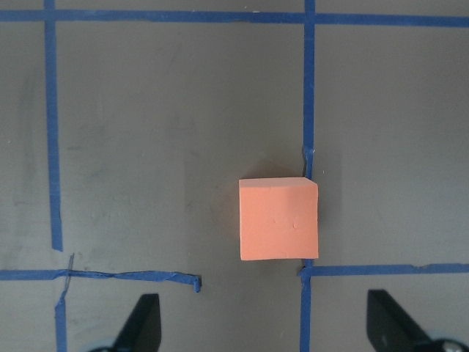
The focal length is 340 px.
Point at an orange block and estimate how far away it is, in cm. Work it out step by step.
Location: (277, 207)
Endpoints: (239, 219), (316, 218)
Apparent size = sqrt((316 - 239)^2 + (219 - 218)^2) = 77 px
Physical size ≈ 6.0 cm
Distance = focal length * physical size / apparent size = 340 * 6.0 / 77 = 26.5 cm
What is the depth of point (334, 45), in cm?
31.3
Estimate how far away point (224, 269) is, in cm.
32.8
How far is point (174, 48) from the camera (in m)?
0.307
